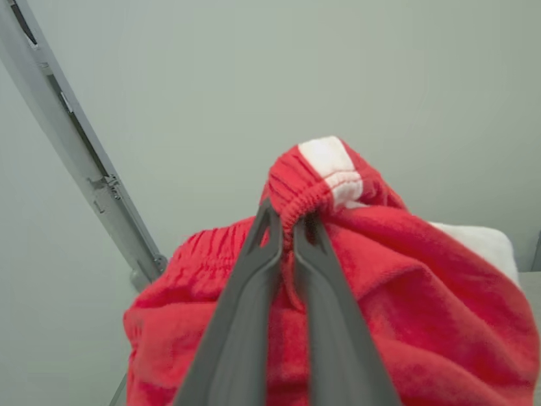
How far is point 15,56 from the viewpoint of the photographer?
563 millimetres

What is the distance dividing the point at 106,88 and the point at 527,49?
0.765m

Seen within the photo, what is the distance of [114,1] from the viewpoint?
54.1cm

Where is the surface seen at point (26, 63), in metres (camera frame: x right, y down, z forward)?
(-0.459, -0.263, 0.577)

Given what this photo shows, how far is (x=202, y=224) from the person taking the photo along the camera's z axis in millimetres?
792

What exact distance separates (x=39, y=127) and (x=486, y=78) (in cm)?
83.4

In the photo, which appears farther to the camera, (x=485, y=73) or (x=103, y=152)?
(x=103, y=152)

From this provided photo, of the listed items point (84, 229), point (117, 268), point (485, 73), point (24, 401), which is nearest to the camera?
point (485, 73)

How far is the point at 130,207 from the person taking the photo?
2.608 feet

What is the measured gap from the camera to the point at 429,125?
0.571 meters

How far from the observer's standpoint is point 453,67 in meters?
0.510

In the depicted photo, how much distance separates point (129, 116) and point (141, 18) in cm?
20.0

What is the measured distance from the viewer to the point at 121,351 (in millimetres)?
789

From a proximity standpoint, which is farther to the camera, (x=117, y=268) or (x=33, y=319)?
(x=117, y=268)

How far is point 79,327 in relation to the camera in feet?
2.244

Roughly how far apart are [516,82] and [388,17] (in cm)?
24.5

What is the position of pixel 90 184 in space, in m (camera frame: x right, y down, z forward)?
(-0.405, -0.043, 0.717)

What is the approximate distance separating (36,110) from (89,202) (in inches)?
8.56

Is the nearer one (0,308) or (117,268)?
(0,308)

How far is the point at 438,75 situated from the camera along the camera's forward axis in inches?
20.50

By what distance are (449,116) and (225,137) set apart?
0.428 metres

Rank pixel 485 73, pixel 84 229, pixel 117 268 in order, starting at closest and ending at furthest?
pixel 485 73 < pixel 84 229 < pixel 117 268

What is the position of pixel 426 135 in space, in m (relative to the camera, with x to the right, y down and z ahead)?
(0.293, -0.127, 0.582)
